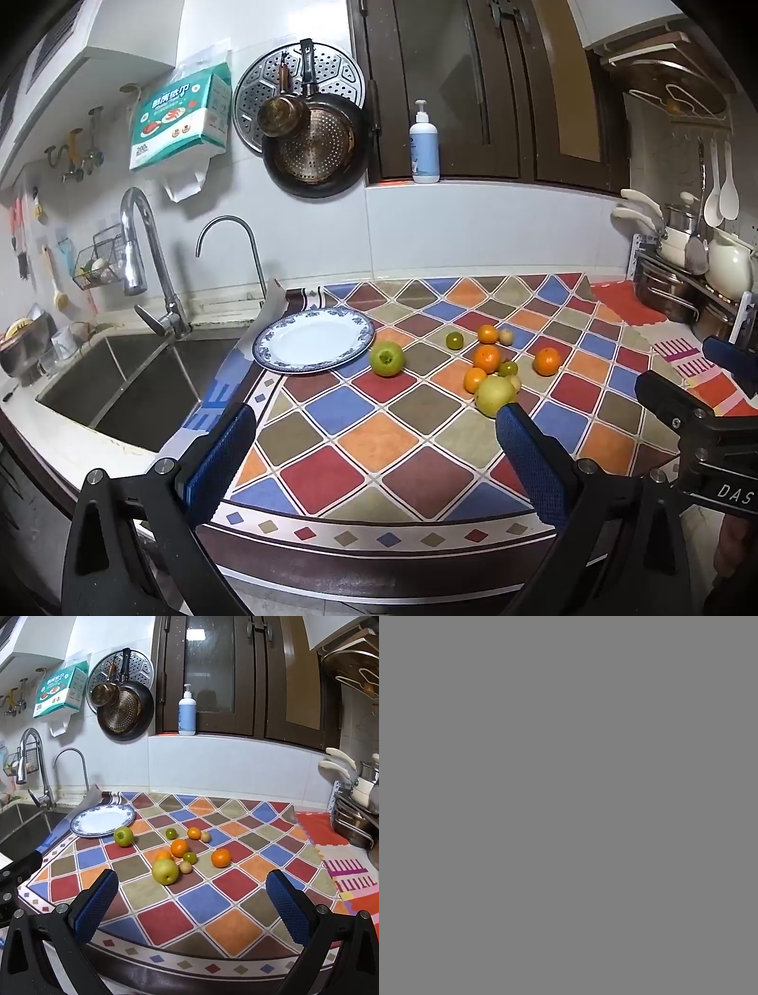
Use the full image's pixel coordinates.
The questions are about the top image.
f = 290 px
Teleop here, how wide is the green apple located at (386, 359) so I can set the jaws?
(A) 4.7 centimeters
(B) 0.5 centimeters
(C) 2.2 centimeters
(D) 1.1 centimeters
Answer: (A)
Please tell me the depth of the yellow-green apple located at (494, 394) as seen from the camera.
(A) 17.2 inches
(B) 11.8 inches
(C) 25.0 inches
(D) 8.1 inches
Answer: (B)
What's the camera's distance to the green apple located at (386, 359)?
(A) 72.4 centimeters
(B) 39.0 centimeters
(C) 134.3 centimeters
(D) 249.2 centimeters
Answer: (B)
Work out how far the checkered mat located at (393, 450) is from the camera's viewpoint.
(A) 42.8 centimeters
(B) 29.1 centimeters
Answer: (B)
